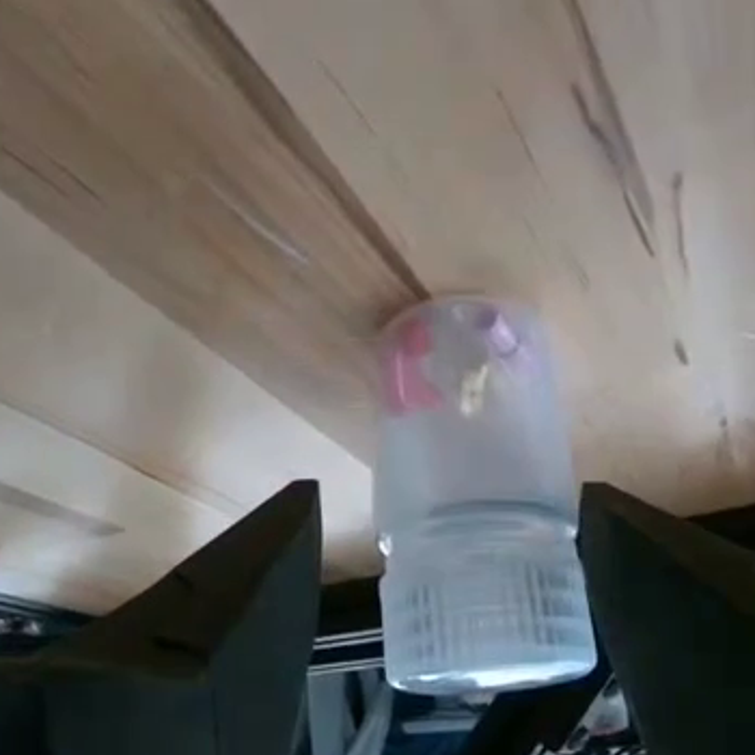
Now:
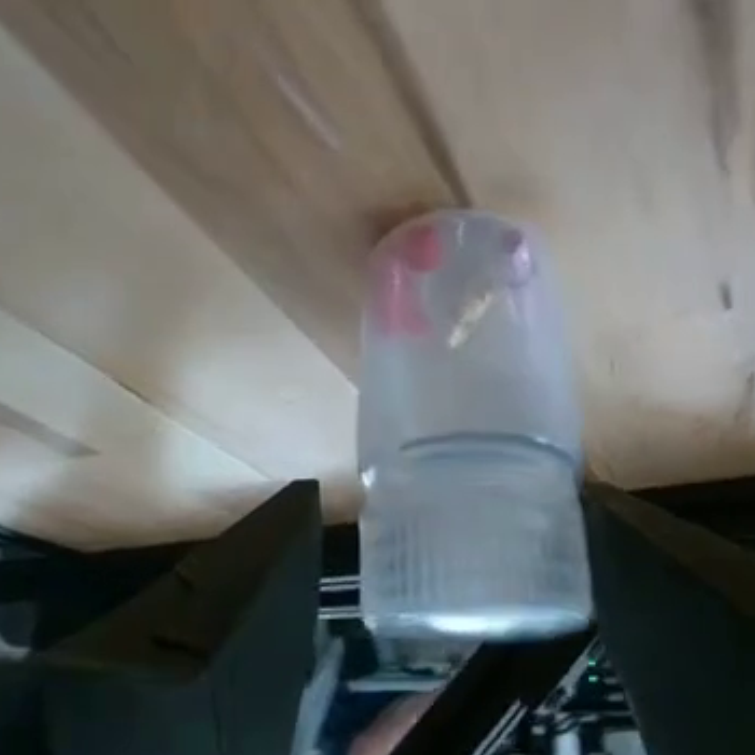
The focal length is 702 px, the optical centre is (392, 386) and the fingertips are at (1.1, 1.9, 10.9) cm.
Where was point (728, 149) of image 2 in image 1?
[650, 236]
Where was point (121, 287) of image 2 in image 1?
[128, 387]
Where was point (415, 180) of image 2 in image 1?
[376, 284]
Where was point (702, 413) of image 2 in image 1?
[683, 455]
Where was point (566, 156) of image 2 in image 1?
[512, 250]
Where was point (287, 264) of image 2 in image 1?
[280, 360]
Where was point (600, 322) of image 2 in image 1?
[570, 385]
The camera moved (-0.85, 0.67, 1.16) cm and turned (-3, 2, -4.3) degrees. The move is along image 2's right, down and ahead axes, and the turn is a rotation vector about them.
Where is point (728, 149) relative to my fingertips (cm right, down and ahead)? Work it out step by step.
Match in image 1: (650, 236)
Lens distortion: small
Corrected for the turn = (650, 236) rotated by (3, -2, 4.3) degrees = (637, 218)
Parallax in x = 637 - 728 = -91 px
Pixels from centre = 637 - 392 = 245 px
Depth = (focal length * move right - pixels from centre * move ahead) / parallax = (702 * (-0.85) - 245 * 1.16) / (-91) = (-596.7 - 284.2) / (-91) = -880.9 / (-91) = 9.7 cm
Right of the camera = (x - centre x) * depth / focal length = (728 - 392) * 9.7 / 702 = 4.6 cm
Down from the camera = (y - centre y) * depth / focal length = (149 - 386) * 9.7 / 702 = -3.3 cm
Offset = (right, down, depth) - fingertips = (4.6, -3.3, 9.7) - (1.1, 1.9, 10.9) = (3.5, -5.2, -1.2) cm
Between the fingers? no
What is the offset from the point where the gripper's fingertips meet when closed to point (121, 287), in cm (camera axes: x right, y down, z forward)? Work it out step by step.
Match in image 1: (128, 387)
Lens distortion: small
Corrected for the turn = (128, 387) rotated by (3, -2, 4.3) degrees = (101, 329)
Parallax in y = 329 - 287 = 42 px
Pixels from centre = 329 - 386 = -57 px
Depth = (focal length * move down - pixels from centre * move ahead) / parallax = (702 * 0.67 - (-57) * 1.16) / 42 = (470.34 - (-66.12)) / 42 = 536.46 / 42 = 12.8 cm
Right of the camera = (x - centre x) * depth / focal length = (121 - 392) * 12.8 / 702 = -4.9 cm
Down from the camera = (y - centre y) * depth / focal length = (287 - 386) * 12.8 / 702 = -1.8 cm
Offset = (right, down, depth) - fingertips = (-4.9, -1.8, 12.8) - (1.1, 1.9, 10.9) = (-6.0, -3.7, 1.9) cm
Between the fingers? no
